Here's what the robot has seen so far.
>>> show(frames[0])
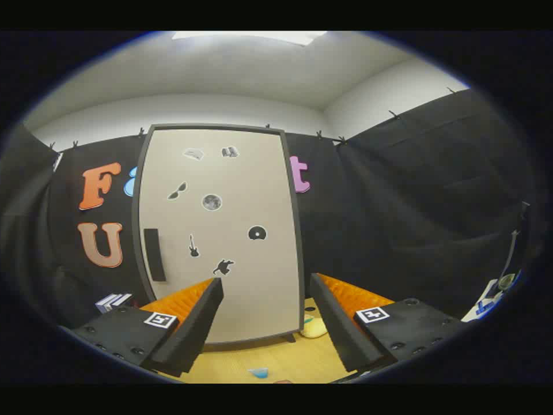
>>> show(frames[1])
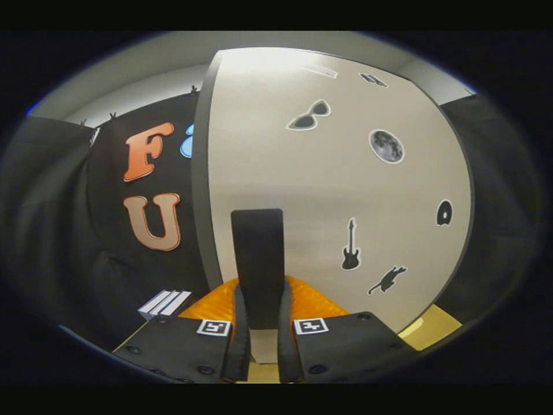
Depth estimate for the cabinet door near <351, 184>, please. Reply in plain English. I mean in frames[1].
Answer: 6.3 inches from the camera.
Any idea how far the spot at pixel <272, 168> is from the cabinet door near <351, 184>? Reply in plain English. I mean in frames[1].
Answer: Close to 2.9 inches.
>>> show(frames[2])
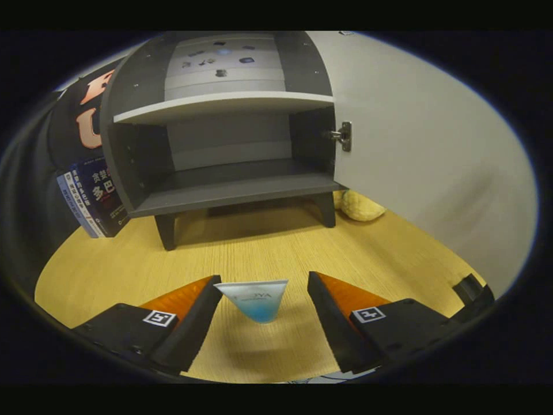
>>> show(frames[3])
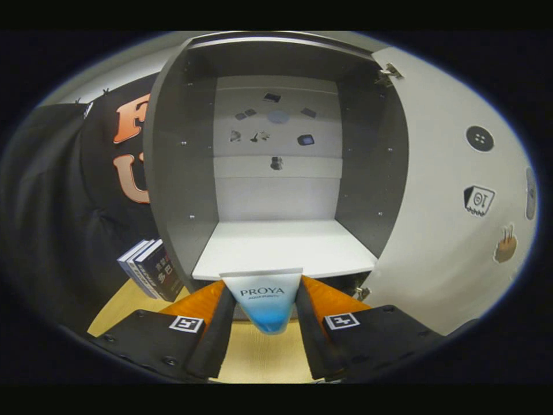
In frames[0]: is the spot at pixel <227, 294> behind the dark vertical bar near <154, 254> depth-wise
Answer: yes
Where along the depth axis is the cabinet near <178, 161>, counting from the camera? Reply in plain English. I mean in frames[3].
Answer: Depth: 10.4 inches.
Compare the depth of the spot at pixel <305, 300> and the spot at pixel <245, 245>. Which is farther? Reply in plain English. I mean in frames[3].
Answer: Looks like the spot at pixel <245, 245>.
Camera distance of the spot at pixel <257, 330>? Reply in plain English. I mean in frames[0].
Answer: Approximately 15.3 inches.
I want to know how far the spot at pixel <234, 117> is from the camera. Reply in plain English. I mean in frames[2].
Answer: Looks like 15.8 inches.
